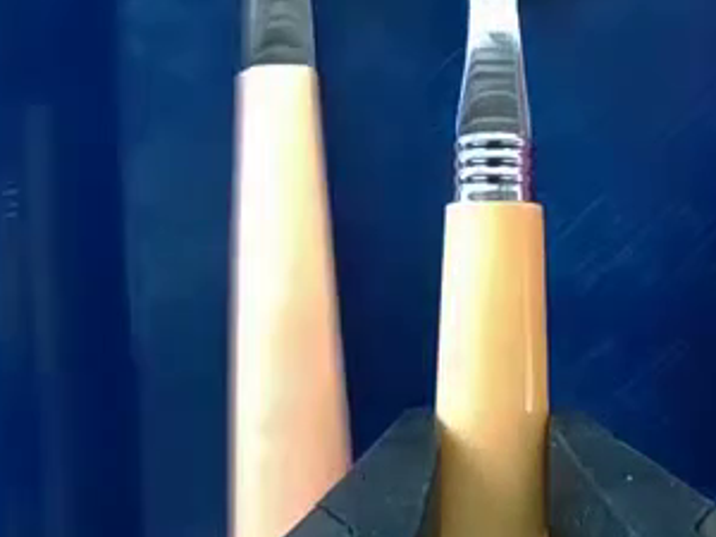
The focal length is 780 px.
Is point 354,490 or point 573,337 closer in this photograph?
point 354,490

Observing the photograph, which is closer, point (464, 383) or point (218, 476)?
point (464, 383)

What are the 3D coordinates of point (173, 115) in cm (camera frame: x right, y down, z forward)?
(-2.8, -2.4, 12.4)

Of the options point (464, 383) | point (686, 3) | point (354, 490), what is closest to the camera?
point (354, 490)

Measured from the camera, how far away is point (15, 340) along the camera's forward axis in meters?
0.117

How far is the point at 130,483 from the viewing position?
0.125 meters

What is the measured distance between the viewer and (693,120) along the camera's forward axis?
0.400 feet

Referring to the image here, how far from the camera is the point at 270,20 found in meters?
0.119

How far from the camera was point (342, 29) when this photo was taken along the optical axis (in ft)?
0.406

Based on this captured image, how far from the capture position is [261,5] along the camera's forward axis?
11.9 cm

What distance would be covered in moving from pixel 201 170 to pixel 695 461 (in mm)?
93

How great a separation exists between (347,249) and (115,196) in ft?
0.121

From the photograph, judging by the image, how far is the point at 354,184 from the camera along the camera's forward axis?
124 mm

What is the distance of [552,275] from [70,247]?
75 mm

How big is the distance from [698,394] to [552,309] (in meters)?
0.028

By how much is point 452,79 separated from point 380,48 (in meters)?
0.012

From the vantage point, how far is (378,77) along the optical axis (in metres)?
0.124

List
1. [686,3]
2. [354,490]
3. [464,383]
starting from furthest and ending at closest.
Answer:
[686,3], [464,383], [354,490]

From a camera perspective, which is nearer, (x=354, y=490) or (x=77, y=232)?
(x=354, y=490)

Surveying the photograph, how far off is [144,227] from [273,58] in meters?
0.033

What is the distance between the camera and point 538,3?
0.122 m

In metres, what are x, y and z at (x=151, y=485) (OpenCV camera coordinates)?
(-0.033, 0.035, 0.125)

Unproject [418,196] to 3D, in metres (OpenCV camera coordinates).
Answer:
(0.010, -0.011, 0.124)
